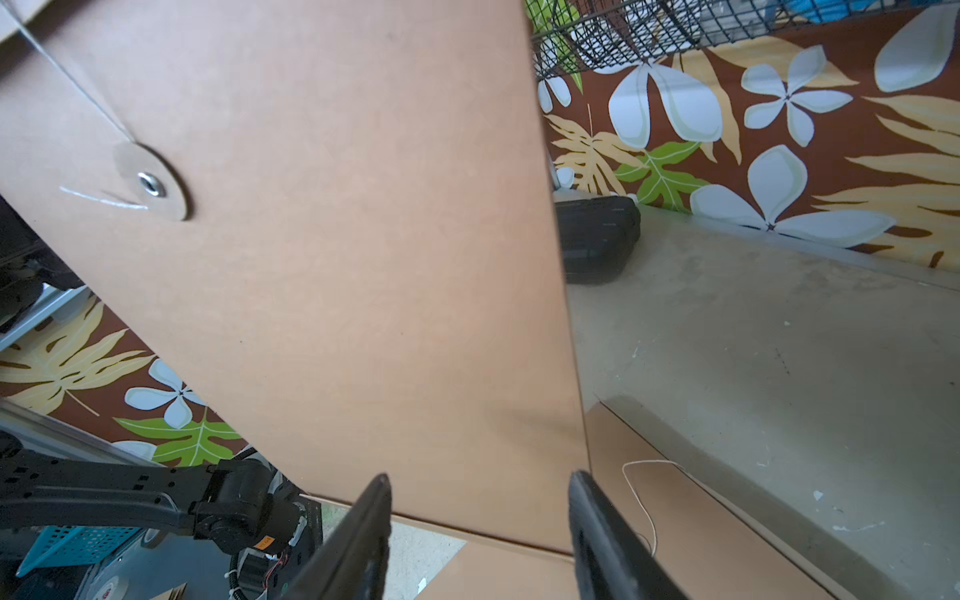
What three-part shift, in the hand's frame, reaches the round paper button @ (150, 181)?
11.5 cm to the left, 7.0 cm up, 5.8 cm forward

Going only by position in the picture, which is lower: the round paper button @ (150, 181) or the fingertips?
the fingertips

